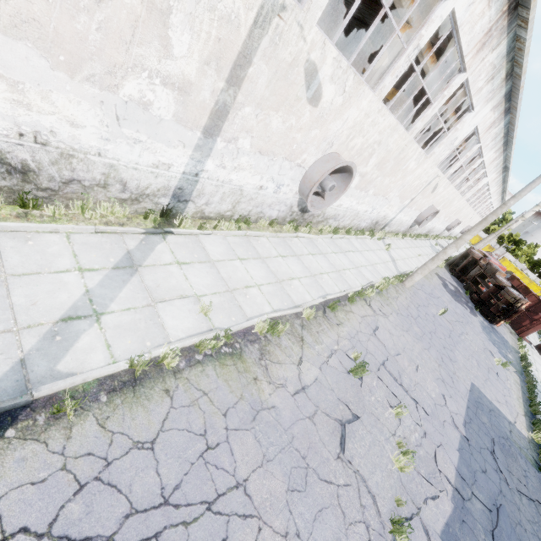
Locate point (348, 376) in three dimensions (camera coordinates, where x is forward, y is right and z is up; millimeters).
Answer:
(7105, 2054, -2787)

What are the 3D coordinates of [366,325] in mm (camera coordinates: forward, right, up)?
(9633, 3417, -1942)

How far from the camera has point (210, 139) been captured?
6.35 meters

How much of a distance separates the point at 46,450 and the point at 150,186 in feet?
17.2

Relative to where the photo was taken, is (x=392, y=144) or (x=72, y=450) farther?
(x=392, y=144)

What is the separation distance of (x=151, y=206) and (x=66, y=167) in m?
1.86

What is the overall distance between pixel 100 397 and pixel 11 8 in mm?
5154

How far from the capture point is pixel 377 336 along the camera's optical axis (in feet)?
30.8

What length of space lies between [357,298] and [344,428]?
568cm

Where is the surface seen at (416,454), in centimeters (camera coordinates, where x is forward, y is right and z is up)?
(661, 356, -449)

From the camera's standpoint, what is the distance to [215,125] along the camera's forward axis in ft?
20.2

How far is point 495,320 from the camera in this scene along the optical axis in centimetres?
2052

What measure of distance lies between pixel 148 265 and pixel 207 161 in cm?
296

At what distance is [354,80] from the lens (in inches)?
292

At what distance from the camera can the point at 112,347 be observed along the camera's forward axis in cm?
439

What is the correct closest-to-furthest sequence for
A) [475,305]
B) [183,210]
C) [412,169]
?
[183,210] → [412,169] → [475,305]

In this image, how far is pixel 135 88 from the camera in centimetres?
474

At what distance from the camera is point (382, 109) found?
909cm

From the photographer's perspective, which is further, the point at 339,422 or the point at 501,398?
the point at 501,398

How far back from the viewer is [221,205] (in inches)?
329

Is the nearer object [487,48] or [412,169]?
[487,48]

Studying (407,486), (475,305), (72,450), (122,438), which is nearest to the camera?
(72,450)

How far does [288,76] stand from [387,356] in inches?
337
